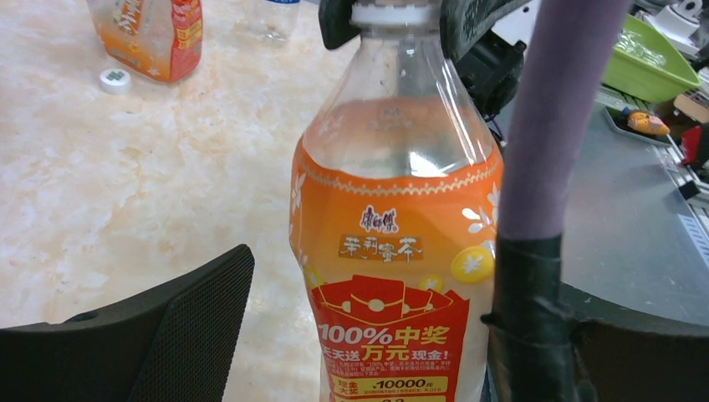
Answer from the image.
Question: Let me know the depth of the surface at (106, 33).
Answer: roughly 390 mm

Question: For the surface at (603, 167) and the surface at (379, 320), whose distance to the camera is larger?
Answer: the surface at (603, 167)

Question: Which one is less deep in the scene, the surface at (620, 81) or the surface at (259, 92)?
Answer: the surface at (259, 92)

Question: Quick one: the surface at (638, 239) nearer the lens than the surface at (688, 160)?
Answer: yep

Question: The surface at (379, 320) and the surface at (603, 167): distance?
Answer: roughly 665 mm

